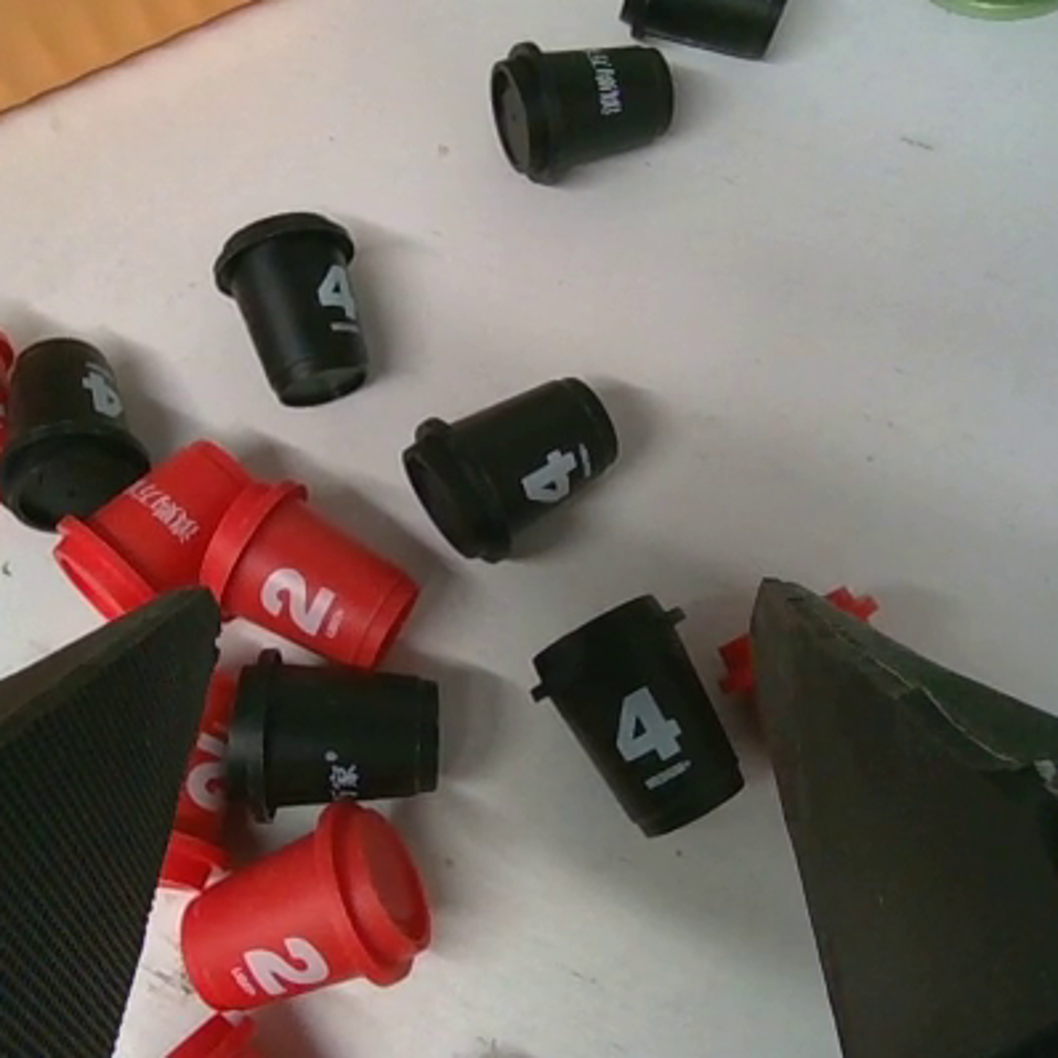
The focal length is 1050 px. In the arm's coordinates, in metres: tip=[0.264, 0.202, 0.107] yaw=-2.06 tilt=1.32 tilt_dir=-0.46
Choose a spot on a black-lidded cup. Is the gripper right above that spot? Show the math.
Black-lidded cup: at (620, 681)
Going straight down, the gripper lands at: (514, 749)
Offset right in the picture ~ 0.025 m
Offset up in the picture ~ 0.006 m
Picture right, in the arm's axes = (cos(yaw), sin(yaw)) = (cos(-2.06), sin(-2.06)) = (-0.470, -0.883)
Picture up, in the arm's axes = (-sin(yaw), cos(yaw)) = (0.883, -0.470)
Move = offset right * picture right + offset up * picture up = 0.025 * (-0.470, -0.883) + 0.006 * (0.883, -0.470) = (-0.006, -0.025) m
Target = tip + move = (0.264, 0.202) + (-0.006, -0.025) = (0.258, 0.177) m
Length of the move = sqrt((-0.006)**2 + (-0.025)**2) = 0.026 m
Lined up (within 0.02 m)? 0.026 >= 0.02, so no
